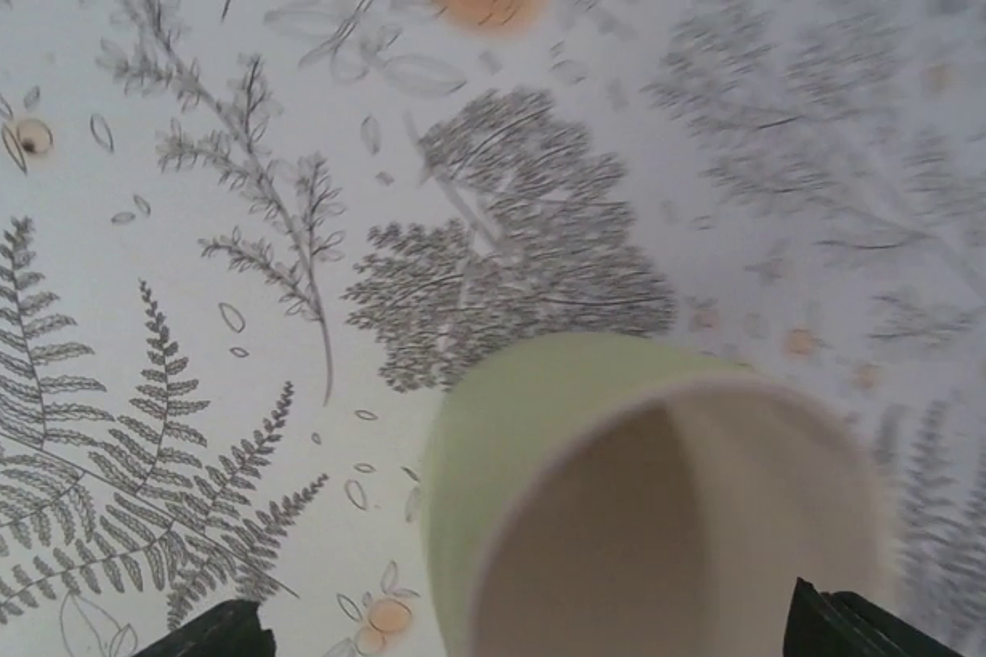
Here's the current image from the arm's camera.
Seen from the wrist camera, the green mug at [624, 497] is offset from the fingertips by 2.3 centimetres to the right.
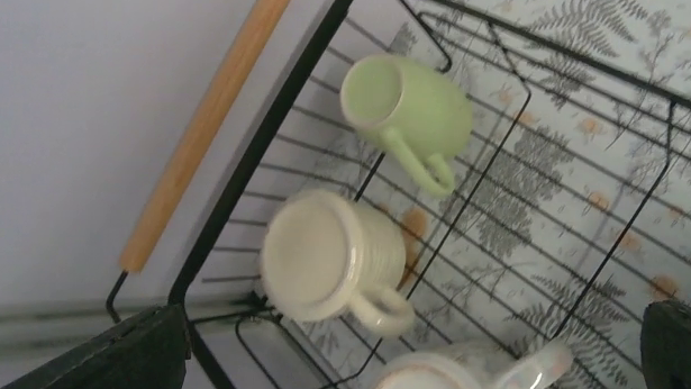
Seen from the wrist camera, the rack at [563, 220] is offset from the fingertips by 12.6 centimetres to the right.
